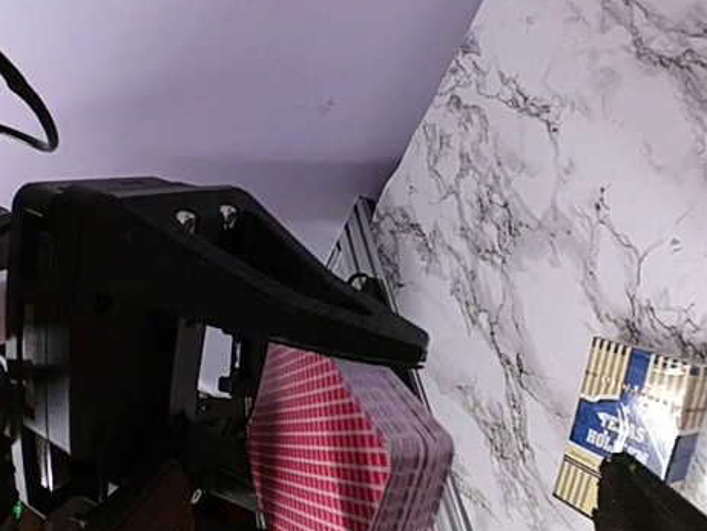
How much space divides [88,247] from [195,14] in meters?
0.42

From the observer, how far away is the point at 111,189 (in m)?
0.12

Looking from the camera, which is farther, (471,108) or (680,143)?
(471,108)

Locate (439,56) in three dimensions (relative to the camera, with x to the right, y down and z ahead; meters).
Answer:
(0.088, -0.218, 0.517)

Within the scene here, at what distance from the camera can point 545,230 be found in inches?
12.79

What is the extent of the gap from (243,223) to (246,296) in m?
0.04

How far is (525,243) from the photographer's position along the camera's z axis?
0.34 metres

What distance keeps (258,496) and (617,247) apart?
0.735ft

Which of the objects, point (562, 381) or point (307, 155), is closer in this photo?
point (562, 381)

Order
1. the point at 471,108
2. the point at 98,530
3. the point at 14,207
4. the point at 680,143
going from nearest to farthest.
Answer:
1. the point at 98,530
2. the point at 14,207
3. the point at 680,143
4. the point at 471,108

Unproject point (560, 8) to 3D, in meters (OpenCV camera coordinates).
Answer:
(0.148, -0.185, 0.330)

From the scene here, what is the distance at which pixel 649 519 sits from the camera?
72 millimetres

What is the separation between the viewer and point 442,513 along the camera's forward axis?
0.37 m

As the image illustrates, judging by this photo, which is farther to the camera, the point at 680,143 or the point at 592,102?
the point at 592,102

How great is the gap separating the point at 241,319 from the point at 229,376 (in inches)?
12.40

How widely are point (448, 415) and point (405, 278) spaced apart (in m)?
0.15

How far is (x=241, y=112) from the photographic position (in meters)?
0.53

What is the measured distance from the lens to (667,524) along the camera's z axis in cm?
6.6

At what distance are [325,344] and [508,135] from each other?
311mm

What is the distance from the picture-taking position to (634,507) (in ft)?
0.26

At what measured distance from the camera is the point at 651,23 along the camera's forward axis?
25.2cm

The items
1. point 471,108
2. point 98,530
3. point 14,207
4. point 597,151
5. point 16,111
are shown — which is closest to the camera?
point 98,530

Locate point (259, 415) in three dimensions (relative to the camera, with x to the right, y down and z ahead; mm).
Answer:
(-30, 47, 160)
